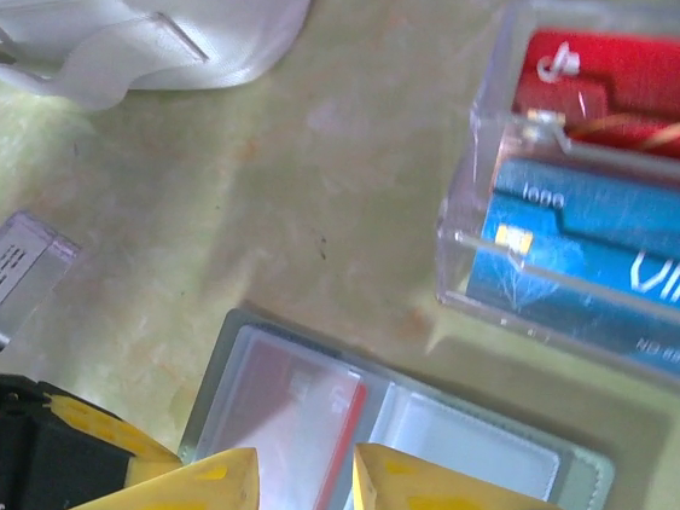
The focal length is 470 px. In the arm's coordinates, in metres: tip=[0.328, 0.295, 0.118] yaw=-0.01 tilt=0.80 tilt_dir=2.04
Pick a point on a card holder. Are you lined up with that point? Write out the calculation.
Card holder: at (449, 447)
Spot straight below the gripper: (413, 437)
Error right in the picture ≈ 0.013 m
Error up in the picture ≈ -0.004 m
Picture right, in the arm's axes = (cos(yaw), sin(yaw)) = (cos(-0.01), sin(-0.01)) = (1.000, -0.010)
Picture up, in the arm's axes = (-sin(yaw), cos(yaw)) = (0.010, 1.000)
Move = error right × picture right + error up × picture up = 0.013 × (1.000, -0.010) + (-0.004) × (0.010, 1.000) = (0.013, -0.004) m
Goal = tip + move = (0.328, 0.295) + (0.013, -0.004) = (0.341, 0.291) m
Distance to move = √(0.013² + (-0.004)²) = 0.014 m
Lined up (within 0.02 m)? 0.014 < 0.02, so yes
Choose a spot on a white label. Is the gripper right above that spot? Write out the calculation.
White label: at (7, 274)
Spot straight below the gripper: (413, 437)
Error right in the picture ≈ -0.102 m
Error up in the picture ≈ 0.054 m
Picture right, in the arm's axes = (cos(yaw), sin(yaw)) = (cos(-0.01), sin(-0.01)) = (1.000, -0.010)
Picture up, in the arm's axes = (-sin(yaw), cos(yaw)) = (0.010, 1.000)
Move = error right × picture right + error up × picture up = -0.102 × (1.000, -0.010) + 0.054 × (0.010, 1.000) = (-0.101, 0.055) m
Goal = tip + move = (0.328, 0.295) + (-0.101, 0.055) = (0.227, 0.350) m
Distance to move = √((-0.101)² + 0.055²) = 0.115 m
Lined up (within 0.02 m)? 0.115 ≥ 0.02, so no
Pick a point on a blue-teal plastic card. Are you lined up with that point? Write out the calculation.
Blue-teal plastic card: at (583, 261)
Spot straight below the gripper: (413, 437)
Error right in the picture ≈ 0.061 m
Error up in the picture ≈ 0.052 m
Picture right, in the arm's axes = (cos(yaw), sin(yaw)) = (cos(-0.01), sin(-0.01)) = (1.000, -0.010)
Picture up, in the arm's axes = (-sin(yaw), cos(yaw)) = (0.010, 1.000)
Move = error right × picture right + error up × picture up = 0.061 × (1.000, -0.010) + 0.052 × (0.010, 1.000) = (0.062, 0.051) m
Goal = tip + move = (0.328, 0.295) + (0.062, 0.051) = (0.390, 0.346) m
Distance to move = √(0.062² + 0.051²) = 0.080 m
Lined up (within 0.02 m)? 0.080 ≥ 0.02, so no
